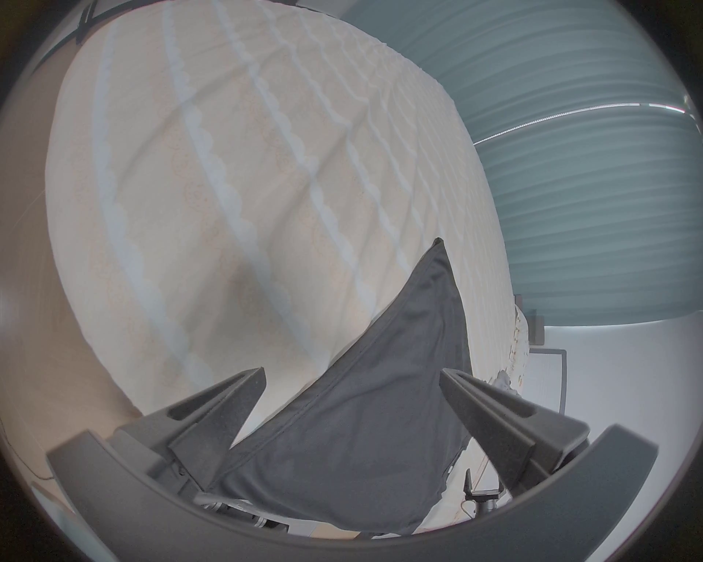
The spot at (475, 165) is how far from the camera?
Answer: Approx. 68.0 cm
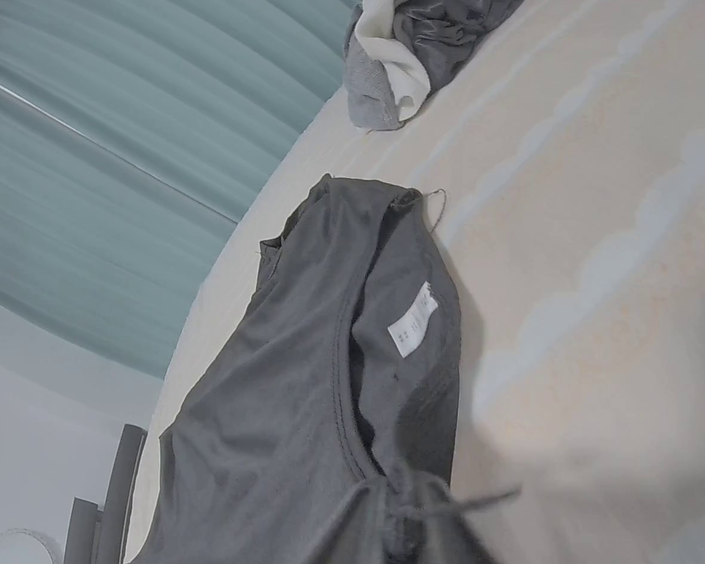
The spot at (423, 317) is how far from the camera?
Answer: Approx. 12.6 cm
